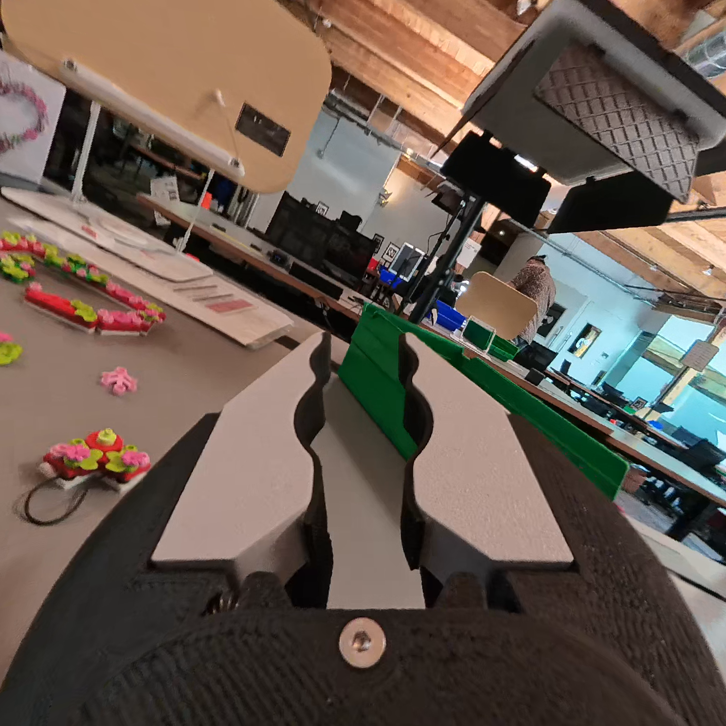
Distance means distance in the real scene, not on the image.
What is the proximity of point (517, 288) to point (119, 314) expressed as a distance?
7.572 ft

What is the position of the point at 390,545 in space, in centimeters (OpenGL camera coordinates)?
(1.9, -12.5, -26.4)

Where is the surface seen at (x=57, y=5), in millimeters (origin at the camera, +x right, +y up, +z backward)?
(-342, 400, -452)

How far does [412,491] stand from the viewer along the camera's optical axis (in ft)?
0.245

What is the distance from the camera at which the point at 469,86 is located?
5.045m

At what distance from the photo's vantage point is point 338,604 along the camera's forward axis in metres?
0.201

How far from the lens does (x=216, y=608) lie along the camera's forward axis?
0.195 ft

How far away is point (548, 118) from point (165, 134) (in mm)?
472

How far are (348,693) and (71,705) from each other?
0.034 meters

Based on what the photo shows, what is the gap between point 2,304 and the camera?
28.5cm

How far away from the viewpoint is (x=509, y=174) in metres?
0.612

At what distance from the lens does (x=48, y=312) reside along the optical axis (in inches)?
11.83

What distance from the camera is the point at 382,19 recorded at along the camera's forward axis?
4891 mm

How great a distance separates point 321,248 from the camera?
9.733ft

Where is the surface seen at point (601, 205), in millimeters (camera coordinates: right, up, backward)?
(313, 205, -515)

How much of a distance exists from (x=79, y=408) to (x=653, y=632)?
0.900 feet
